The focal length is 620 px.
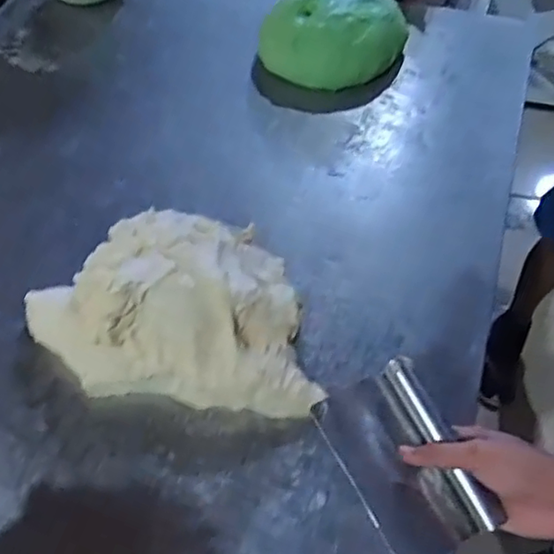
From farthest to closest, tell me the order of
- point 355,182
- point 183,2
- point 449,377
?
point 183,2, point 355,182, point 449,377

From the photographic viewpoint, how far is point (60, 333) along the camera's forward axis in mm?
672

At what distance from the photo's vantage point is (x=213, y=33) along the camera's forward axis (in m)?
0.972

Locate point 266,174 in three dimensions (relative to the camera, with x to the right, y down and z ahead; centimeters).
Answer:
(-1.6, -13.9, 84.8)

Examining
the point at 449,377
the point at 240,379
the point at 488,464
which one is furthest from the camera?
the point at 449,377

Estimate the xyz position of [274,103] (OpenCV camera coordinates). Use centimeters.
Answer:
(-0.6, -25.9, 94.0)

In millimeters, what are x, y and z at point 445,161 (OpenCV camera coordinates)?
(224, -155, 872)

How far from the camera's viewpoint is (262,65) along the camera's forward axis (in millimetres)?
944

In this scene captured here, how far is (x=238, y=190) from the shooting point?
2.694ft

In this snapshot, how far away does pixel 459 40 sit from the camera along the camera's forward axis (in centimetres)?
100.0

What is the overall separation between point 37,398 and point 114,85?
48.5 centimetres

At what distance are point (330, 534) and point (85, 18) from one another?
0.909 meters

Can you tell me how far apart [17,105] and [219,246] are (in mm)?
495

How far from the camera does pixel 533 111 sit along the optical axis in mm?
2111

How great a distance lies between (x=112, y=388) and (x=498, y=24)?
84.6 cm

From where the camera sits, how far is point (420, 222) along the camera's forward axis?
2.691 ft

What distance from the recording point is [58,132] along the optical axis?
2.867ft

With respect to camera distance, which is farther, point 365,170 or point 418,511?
point 365,170

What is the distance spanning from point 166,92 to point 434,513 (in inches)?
26.52

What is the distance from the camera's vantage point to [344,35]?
3.001 ft

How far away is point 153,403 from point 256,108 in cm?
47.0

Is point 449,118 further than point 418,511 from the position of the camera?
Yes

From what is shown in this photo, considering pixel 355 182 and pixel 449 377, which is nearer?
pixel 449 377
